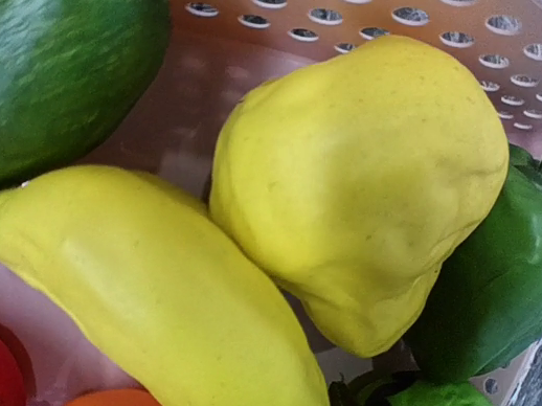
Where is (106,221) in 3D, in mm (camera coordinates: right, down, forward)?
(-30, 3, 61)

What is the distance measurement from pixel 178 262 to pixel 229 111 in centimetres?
6.7

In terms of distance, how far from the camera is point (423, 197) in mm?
67

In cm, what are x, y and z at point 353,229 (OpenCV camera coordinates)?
(1.6, 0.5, 6.9)

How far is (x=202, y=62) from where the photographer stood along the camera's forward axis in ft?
0.365

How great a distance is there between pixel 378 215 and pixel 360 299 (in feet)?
0.072

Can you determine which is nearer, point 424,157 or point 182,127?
point 424,157

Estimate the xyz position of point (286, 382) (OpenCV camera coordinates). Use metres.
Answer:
(0.003, 0.036, 0.065)

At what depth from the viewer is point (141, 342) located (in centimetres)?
5.9

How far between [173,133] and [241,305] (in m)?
0.069

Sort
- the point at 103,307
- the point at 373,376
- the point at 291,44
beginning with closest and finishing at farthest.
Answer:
the point at 103,307
the point at 291,44
the point at 373,376

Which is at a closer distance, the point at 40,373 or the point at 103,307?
the point at 103,307

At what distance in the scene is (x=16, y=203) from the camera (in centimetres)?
6.2

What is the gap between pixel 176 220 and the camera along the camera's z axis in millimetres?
69

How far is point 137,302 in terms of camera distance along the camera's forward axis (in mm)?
59

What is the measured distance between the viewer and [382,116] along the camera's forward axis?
6.6 cm

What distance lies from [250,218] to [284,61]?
67mm

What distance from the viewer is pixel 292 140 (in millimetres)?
69

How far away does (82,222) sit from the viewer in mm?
60

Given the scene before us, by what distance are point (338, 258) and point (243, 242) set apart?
0.070ft

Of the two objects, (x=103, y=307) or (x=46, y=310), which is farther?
(x=46, y=310)

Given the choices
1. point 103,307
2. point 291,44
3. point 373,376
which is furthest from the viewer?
point 373,376

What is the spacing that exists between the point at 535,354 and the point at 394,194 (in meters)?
0.253
